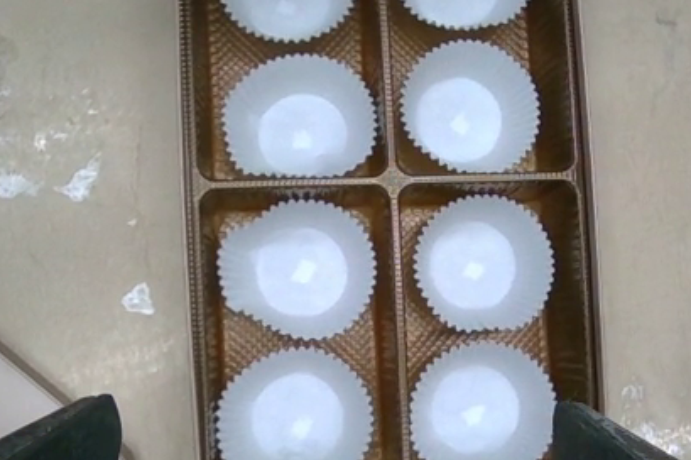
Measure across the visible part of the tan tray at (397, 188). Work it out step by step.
Real span ≈ 19.8 cm
Edges: (189, 204), (587, 184)
Apparent span = √((587 - 189)² + (204 - 184)²) = 399 px
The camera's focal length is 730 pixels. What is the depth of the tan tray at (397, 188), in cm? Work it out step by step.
Distance = focal length × real span / apparent span = 730 × 19.8 / 399 = 36.2 cm
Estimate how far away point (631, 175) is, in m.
0.423
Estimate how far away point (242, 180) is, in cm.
35.2
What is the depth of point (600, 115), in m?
0.423
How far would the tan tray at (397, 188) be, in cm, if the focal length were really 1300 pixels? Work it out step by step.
Distance = focal length × real span / apparent span = 1300 × 19.8 / 399 = 64.5 cm
